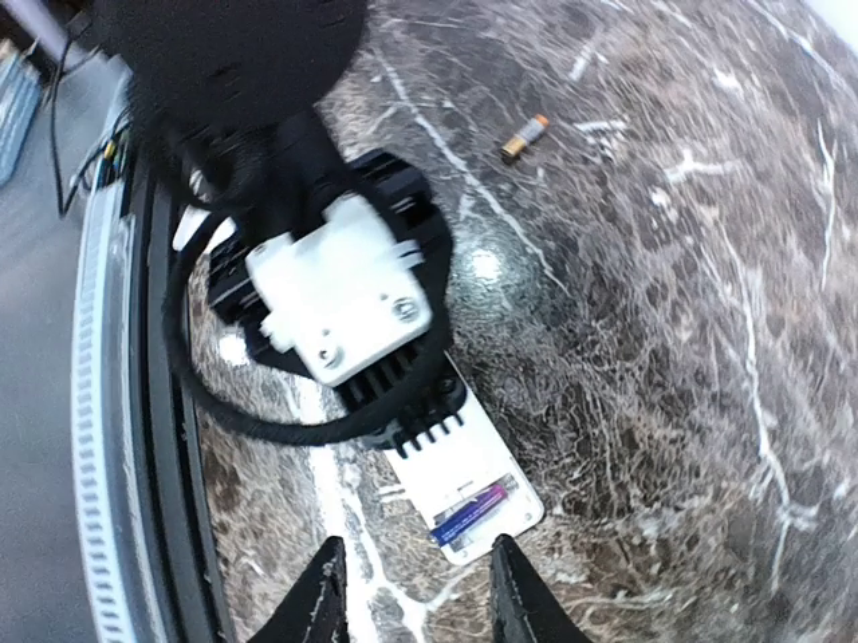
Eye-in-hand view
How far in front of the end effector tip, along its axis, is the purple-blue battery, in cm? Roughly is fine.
9 cm

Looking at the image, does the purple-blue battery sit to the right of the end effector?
Yes

